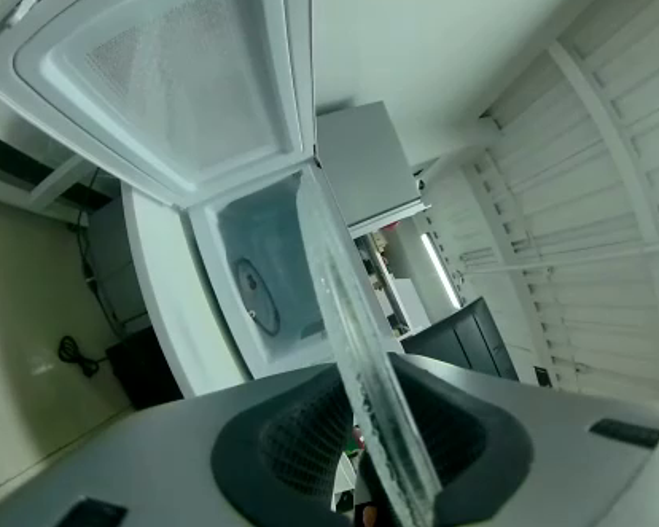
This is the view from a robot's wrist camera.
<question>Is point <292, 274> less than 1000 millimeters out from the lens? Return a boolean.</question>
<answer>True</answer>
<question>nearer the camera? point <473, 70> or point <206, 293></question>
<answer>Point <206, 293></answer>
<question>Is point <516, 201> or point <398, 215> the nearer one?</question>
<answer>Point <398, 215></answer>
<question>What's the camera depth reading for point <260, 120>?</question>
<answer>258 millimeters</answer>
